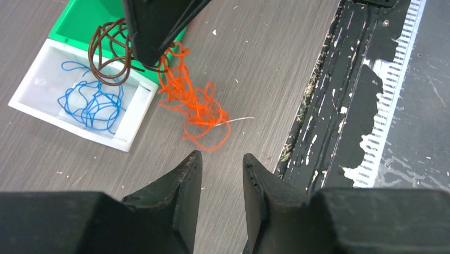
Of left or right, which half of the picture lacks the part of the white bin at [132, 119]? right
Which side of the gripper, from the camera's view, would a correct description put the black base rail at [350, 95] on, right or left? right
